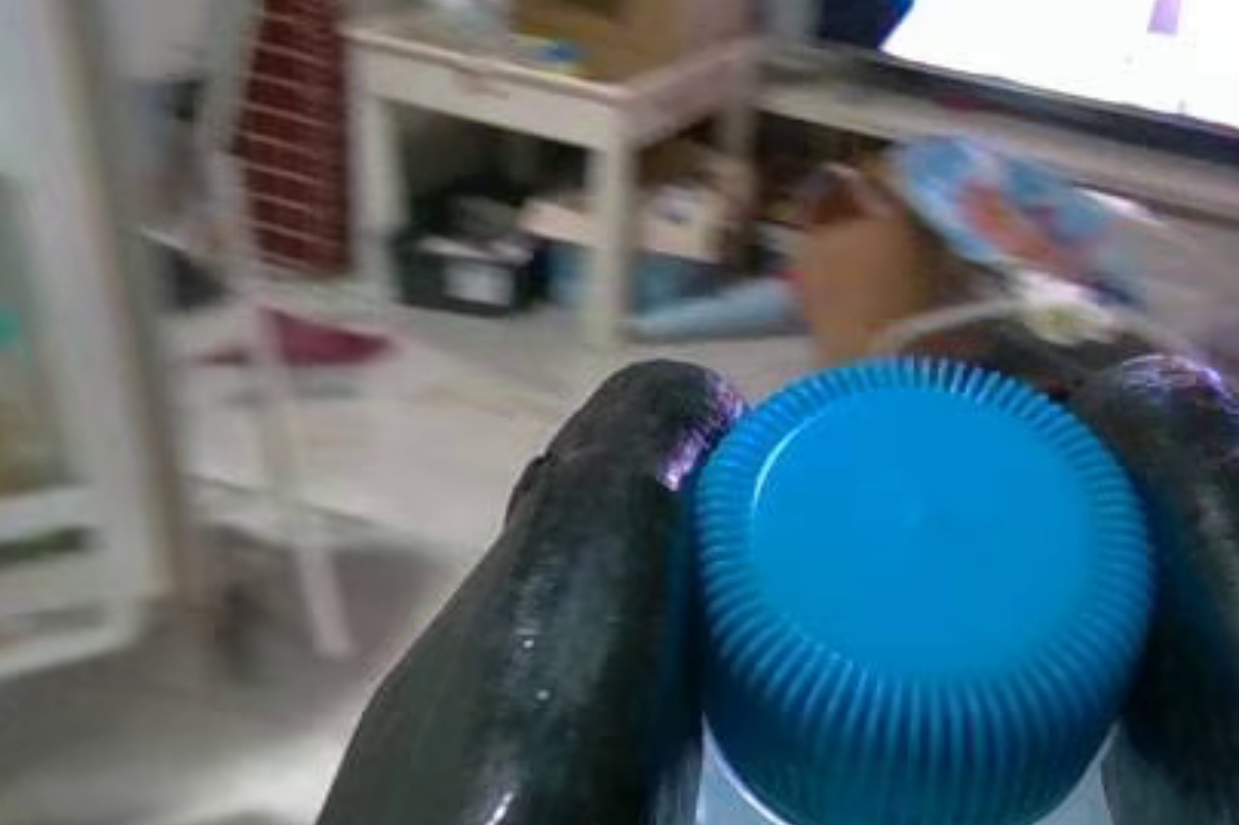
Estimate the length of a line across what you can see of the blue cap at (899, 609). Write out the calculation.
Real size: about 2.6 cm
Edge pixels: (707, 616), (1148, 600)
Size in pixels = sqrt((1148 - 707)^2 + (616 - 600)^2) = 441 px
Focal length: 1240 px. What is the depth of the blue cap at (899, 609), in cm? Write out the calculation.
Distance = focal length * real size / size in pixels = 1240 * 2.6 / 441 = 7.3 cm
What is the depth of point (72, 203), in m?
0.745
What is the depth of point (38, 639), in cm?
81.9
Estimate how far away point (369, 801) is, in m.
0.060
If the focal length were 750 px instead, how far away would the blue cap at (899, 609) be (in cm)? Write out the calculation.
Distance = focal length * real size / size in pixels = 750 * 2.6 / 441 = 4.4 cm
